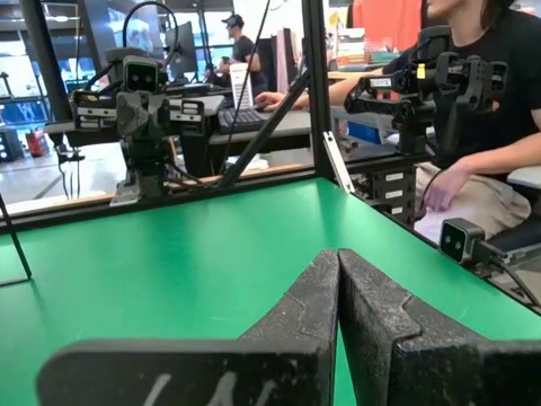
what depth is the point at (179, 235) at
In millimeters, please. Approx. 612 mm
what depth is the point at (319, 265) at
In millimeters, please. Approx. 92 mm
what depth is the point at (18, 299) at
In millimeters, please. Approx. 480 mm
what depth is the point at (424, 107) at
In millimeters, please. Approx. 827 mm
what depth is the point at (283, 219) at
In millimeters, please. Approx. 624 mm
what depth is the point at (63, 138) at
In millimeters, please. Approx. 1072 mm
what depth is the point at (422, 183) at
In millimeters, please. Approx. 937 mm
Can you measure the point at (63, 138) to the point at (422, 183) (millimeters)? Approx. 995 mm
